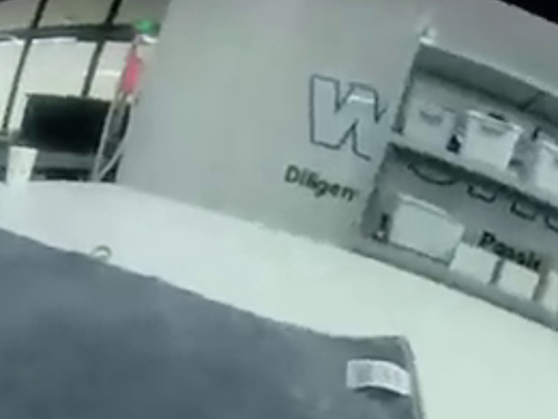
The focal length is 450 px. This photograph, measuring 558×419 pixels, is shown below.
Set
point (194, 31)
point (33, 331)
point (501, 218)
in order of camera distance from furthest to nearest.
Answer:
point (194, 31) > point (501, 218) > point (33, 331)

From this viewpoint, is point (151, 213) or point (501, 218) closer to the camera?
point (151, 213)

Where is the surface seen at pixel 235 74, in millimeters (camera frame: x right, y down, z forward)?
(-283, -901, 2891)

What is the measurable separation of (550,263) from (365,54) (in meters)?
1.726

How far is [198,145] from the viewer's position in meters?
2.923

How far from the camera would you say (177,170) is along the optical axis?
2.946 meters

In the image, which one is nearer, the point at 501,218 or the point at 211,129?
the point at 501,218

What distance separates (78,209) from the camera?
0.768 m

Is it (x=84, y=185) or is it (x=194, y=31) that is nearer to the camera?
(x=84, y=185)

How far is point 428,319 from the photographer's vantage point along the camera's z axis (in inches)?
25.38

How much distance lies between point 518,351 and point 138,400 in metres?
0.612

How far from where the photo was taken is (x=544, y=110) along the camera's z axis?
91.18 inches

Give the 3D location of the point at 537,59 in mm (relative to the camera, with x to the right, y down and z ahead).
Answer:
(1597, -1093, 2506)

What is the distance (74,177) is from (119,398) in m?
2.907

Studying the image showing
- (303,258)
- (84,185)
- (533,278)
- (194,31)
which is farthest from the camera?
(194,31)

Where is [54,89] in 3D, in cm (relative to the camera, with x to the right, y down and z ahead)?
(-203.4, -125.1, 380.2)

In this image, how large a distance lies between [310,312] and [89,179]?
2.706 meters

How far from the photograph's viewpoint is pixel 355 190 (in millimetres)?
2779

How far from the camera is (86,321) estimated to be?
0.294 meters

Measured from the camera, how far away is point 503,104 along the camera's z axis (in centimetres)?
253.2

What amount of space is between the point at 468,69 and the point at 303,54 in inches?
41.54

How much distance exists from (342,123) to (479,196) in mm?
944

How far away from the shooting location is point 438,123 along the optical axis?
7.407 feet
